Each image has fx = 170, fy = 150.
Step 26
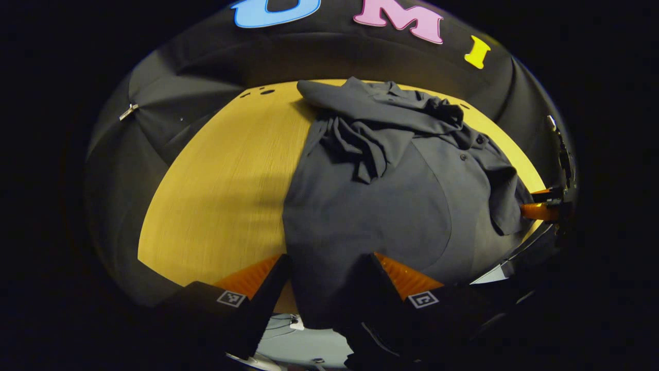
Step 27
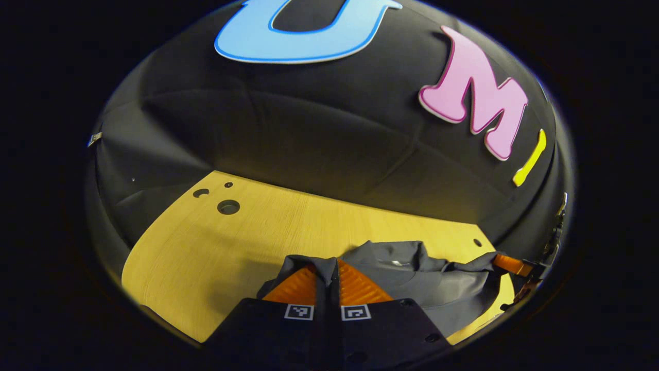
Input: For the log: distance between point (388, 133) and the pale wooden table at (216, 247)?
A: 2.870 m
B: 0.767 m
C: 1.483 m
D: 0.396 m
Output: D
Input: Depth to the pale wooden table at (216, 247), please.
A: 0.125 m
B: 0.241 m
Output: B
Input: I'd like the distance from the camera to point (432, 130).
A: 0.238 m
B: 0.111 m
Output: A
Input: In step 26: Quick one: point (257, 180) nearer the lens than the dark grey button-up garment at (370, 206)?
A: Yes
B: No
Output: B
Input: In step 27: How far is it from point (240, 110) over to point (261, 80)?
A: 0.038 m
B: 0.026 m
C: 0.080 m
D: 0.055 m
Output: C
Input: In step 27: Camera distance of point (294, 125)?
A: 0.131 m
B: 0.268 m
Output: B
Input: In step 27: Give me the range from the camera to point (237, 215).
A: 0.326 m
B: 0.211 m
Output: A
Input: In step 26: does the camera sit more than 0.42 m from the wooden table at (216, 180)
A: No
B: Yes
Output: A
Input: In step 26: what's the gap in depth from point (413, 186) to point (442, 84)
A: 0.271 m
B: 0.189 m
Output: A
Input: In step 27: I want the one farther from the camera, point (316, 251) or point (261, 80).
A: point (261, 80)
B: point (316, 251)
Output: B
